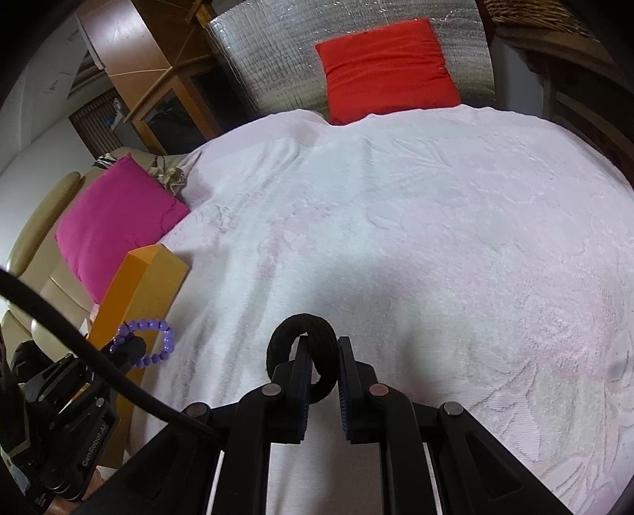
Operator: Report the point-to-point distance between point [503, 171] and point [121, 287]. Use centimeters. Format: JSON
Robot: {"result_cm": 68.3}
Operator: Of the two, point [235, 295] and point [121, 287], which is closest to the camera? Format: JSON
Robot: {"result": "point [235, 295]"}
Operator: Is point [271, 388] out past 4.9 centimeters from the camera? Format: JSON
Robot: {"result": true}
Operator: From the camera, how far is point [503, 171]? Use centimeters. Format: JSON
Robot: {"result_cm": 22.6}
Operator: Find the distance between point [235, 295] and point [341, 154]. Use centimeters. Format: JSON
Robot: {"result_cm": 30.4}
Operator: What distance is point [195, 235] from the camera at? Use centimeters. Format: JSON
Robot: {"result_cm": 41.3}
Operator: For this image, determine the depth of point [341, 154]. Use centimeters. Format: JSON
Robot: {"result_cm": 39.4}
